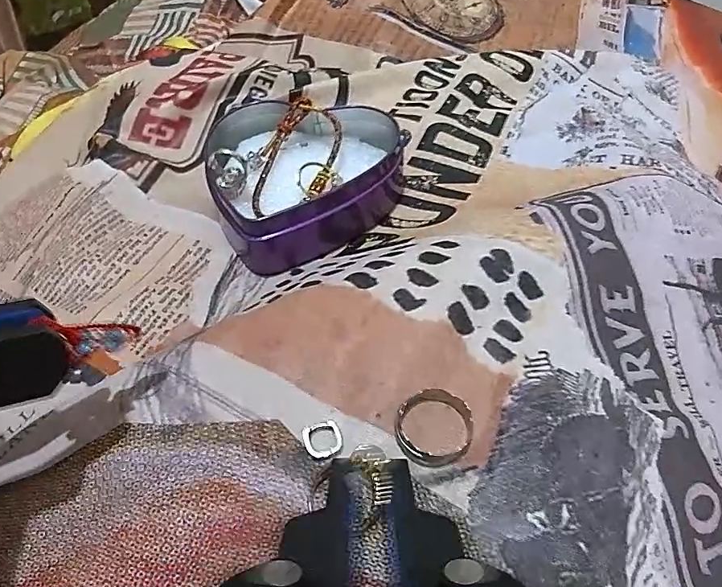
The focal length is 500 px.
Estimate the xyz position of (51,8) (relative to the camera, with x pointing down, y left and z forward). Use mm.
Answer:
(-950, 969, 1168)

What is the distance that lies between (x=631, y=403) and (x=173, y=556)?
13.9 cm

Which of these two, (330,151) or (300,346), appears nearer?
(300,346)

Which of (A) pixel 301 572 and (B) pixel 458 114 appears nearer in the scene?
(A) pixel 301 572

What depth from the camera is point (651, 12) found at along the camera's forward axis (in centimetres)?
52.6

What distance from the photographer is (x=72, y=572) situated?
9.1cm

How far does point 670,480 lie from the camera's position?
4.52 inches

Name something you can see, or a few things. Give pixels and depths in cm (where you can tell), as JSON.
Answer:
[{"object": "small gold ring", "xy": [371, 471]}, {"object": "patchwork newspaper-print cloth", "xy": [654, 345], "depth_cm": 15.5}, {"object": "wide gold ring", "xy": [436, 436]}, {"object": "small silver ring", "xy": [326, 442]}]

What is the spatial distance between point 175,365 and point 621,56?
42.1 centimetres

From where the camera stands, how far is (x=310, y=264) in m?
0.224

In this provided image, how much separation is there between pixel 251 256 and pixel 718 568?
0.215 meters

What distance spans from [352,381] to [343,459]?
0.080ft

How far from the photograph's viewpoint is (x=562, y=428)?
0.128m

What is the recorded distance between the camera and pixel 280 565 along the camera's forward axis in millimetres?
73

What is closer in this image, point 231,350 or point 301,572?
point 301,572

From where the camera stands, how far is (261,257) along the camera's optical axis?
0.219 m

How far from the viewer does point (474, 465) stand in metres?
0.122

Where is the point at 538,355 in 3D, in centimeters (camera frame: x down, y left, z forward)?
(1.8, -5.6, 14.8)
